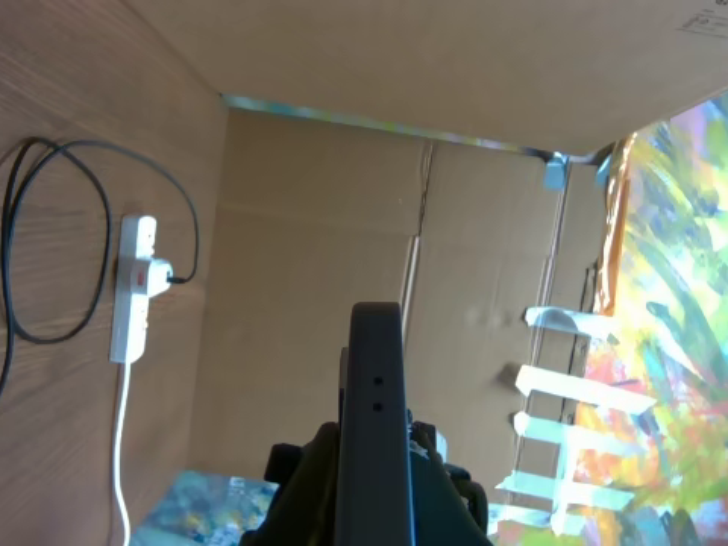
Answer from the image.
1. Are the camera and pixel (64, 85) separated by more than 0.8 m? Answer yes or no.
No.
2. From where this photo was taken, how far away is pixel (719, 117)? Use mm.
Estimated at 1048 mm.
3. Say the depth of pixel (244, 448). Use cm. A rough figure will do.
I'd estimate 112 cm.
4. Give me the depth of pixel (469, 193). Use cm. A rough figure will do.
Maybe 106 cm.
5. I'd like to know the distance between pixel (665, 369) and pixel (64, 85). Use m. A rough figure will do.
Roughly 1.22 m.
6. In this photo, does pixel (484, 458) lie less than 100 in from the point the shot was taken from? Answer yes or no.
Yes.
